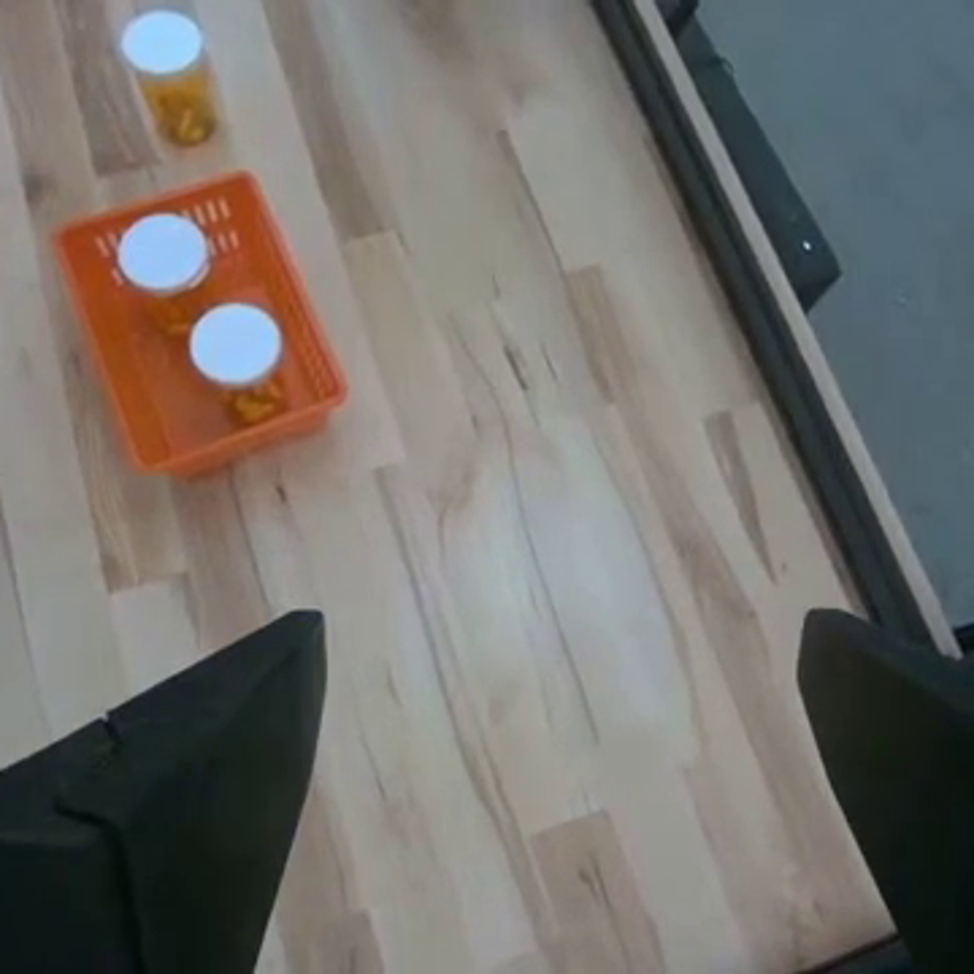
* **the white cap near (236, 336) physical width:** 4.6 centimeters
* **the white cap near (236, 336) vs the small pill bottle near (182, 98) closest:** the white cap
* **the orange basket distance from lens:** 49.8 centimeters
